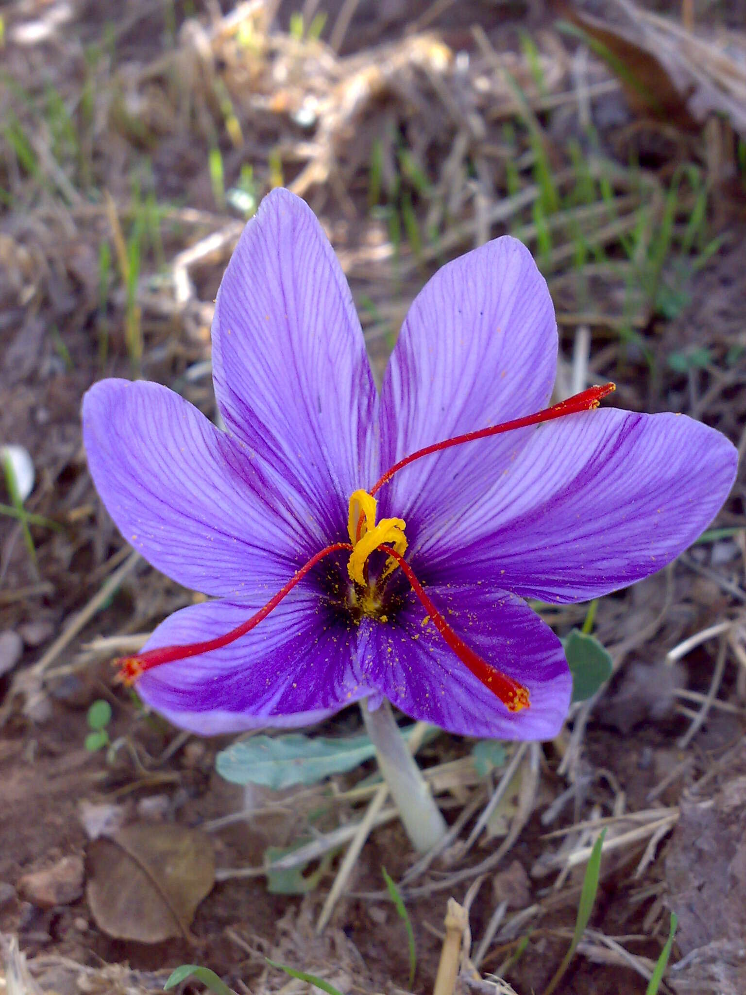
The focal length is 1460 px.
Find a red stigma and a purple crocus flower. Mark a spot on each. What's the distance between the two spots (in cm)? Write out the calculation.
Red stigma: at (518, 423), depth: about 15.9 cm
Purple crocus flower: at (422, 513), depth: about 16.8 cm
Offset in the image plane: about 1.4 cm
Depth offset = 16.8 - 15.9 = 0.9 cm
Straight-line distance = sqrt(offset in the image plane^2 + depth offset^2) = sqrt(1.4^2 + 0.9^2) = 1.7 cm
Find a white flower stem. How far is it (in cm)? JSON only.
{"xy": [404, 779], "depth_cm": 17.5}
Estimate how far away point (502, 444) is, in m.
0.164
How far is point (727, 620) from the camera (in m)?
0.206
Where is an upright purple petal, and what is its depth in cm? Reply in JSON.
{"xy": [296, 360], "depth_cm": 16.5}
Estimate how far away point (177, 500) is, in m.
0.157
